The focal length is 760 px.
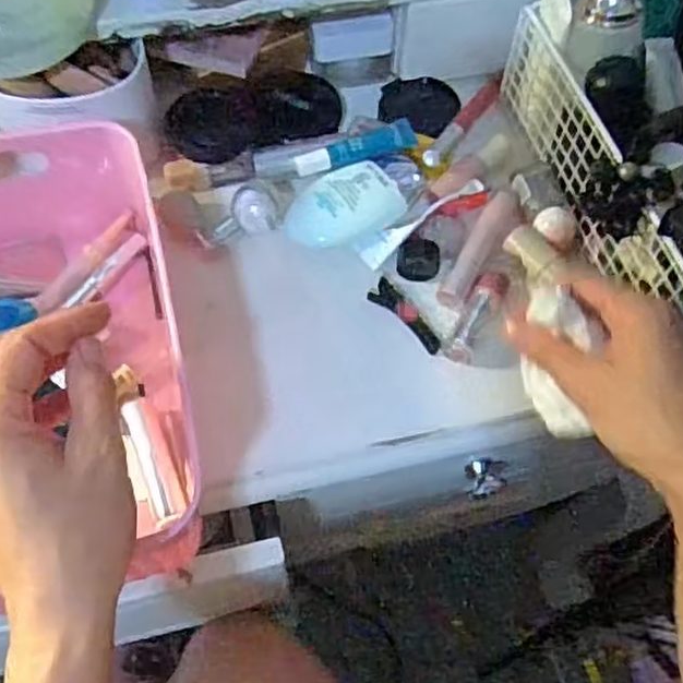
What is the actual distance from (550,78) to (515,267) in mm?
123

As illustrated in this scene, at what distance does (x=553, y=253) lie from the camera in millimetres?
496

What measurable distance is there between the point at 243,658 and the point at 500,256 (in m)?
0.322

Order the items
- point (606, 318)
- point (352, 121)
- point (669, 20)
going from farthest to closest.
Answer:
point (352, 121) → point (669, 20) → point (606, 318)

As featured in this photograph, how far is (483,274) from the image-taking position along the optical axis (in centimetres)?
48.6

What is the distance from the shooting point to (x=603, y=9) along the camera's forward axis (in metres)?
0.453

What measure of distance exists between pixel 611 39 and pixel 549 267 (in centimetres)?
13.9

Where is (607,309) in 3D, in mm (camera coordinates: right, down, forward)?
(127, -15, 369)

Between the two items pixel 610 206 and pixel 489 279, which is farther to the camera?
pixel 489 279

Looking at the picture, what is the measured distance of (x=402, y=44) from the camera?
551 mm

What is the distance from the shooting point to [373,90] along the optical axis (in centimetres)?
56.0

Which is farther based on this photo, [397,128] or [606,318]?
[397,128]

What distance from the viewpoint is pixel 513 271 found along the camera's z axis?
48.8 cm

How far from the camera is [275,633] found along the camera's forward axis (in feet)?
1.723

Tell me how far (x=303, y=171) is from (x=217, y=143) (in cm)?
7.9

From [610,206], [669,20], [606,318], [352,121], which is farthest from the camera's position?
[352,121]

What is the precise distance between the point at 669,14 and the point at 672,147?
100mm

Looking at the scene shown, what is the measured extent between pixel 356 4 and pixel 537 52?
0.404 ft

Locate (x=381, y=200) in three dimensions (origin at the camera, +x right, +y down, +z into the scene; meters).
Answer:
(0.026, -0.093, 0.502)

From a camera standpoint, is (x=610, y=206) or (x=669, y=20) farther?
(x=669, y=20)

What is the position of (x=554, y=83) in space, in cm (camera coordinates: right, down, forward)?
(13.5, -16.4, 49.1)

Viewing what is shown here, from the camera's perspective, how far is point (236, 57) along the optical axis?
0.532 metres

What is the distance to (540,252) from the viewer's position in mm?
496
